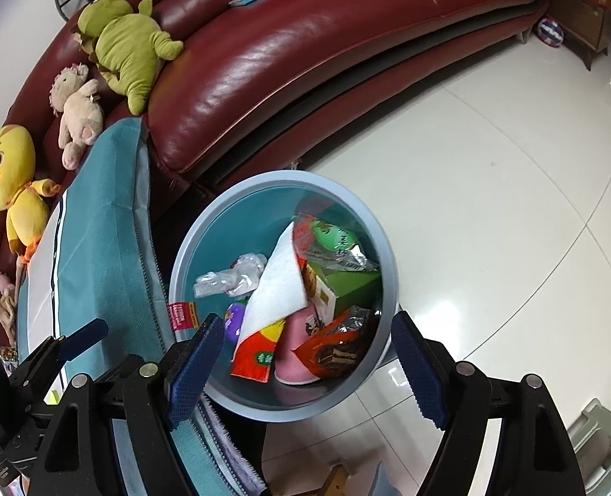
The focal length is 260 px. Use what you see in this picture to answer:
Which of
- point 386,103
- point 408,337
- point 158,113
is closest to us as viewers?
point 408,337

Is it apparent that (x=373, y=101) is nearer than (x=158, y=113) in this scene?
No

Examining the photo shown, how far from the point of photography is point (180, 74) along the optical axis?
462 millimetres

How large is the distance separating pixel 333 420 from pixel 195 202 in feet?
2.069

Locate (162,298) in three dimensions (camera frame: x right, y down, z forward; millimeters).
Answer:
(-156, 55, 254)

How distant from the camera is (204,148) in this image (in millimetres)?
452

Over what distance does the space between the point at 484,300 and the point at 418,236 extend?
0.229 meters

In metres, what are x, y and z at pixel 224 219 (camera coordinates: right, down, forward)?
(-0.091, -0.032, 0.285)

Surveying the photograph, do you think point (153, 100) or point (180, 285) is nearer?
point (180, 285)

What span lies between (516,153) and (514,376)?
2.008ft

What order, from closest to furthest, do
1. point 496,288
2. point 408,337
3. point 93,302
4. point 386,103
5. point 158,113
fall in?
point 408,337, point 93,302, point 158,113, point 496,288, point 386,103

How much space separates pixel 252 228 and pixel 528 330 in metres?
0.646

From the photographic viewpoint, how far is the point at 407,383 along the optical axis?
518 millimetres

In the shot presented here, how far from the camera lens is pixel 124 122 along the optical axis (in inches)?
15.06

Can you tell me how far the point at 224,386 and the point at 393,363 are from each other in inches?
17.66

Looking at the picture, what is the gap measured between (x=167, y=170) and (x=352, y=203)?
0.407 m

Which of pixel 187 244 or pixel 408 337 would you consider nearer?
pixel 408 337

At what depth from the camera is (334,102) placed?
541mm

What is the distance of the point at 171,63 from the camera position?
0.517 metres

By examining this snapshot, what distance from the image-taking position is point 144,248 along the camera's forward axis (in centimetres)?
27.7

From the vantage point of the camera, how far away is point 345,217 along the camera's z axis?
246 mm

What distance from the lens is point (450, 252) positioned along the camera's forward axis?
0.565 metres

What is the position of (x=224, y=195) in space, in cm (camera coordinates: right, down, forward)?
(-8.7, -5.7, 26.9)
